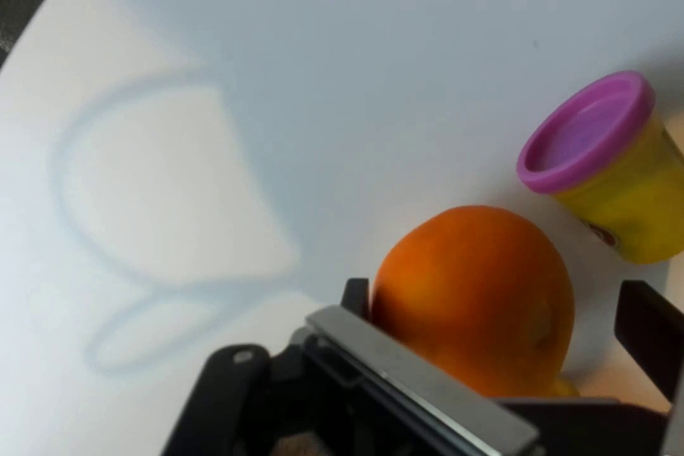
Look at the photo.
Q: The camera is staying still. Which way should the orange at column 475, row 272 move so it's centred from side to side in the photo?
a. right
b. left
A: b.
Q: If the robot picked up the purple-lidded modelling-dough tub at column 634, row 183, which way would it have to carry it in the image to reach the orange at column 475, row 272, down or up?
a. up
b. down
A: b.
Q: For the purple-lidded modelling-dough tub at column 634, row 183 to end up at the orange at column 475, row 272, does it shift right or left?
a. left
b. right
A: a.
